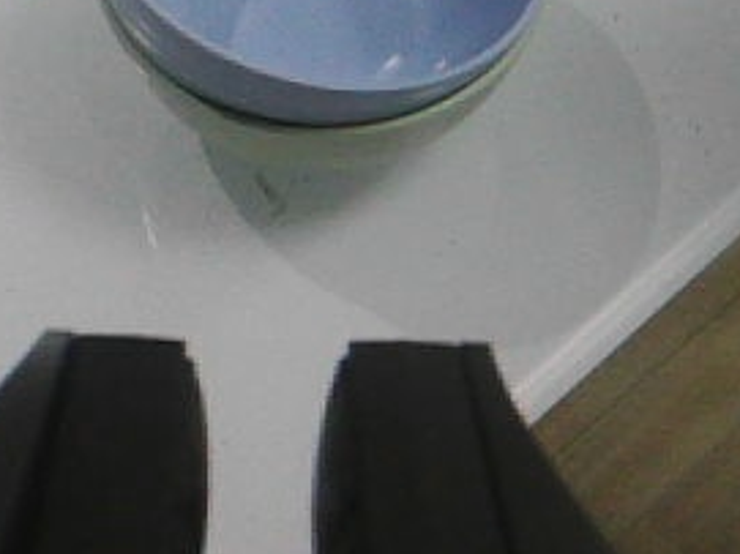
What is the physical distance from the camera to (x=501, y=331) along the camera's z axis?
15.56 inches

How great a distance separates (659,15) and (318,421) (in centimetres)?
18.3

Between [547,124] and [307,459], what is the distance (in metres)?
0.134

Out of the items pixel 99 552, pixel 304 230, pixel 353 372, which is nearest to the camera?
pixel 99 552

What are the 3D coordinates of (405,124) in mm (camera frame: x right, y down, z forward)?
(10, -41, 357)

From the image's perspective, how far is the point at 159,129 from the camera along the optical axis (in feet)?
1.380

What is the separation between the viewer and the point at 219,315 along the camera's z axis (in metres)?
0.393

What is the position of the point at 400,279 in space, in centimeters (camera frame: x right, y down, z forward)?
(0.9, 0.1, 40.1)

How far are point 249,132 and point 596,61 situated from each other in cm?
13.9

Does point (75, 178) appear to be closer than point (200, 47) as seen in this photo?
No

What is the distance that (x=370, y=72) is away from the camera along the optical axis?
417mm

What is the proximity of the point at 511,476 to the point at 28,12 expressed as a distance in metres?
0.377

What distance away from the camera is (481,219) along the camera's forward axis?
41.1 cm

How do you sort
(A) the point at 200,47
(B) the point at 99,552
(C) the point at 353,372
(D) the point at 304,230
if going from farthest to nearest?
(D) the point at 304,230
(A) the point at 200,47
(C) the point at 353,372
(B) the point at 99,552

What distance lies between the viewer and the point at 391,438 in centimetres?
10.2

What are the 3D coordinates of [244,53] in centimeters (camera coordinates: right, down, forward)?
(-3.8, -6.9, 40.6)

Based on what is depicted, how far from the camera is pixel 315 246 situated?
40.4 cm

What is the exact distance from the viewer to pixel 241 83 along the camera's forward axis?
34.0 cm

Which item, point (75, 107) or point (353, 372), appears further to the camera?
point (75, 107)

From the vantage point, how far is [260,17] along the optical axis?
1.360 feet

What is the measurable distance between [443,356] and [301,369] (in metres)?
0.275

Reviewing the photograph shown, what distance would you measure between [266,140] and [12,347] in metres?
0.099

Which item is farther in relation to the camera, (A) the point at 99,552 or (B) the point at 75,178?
(B) the point at 75,178
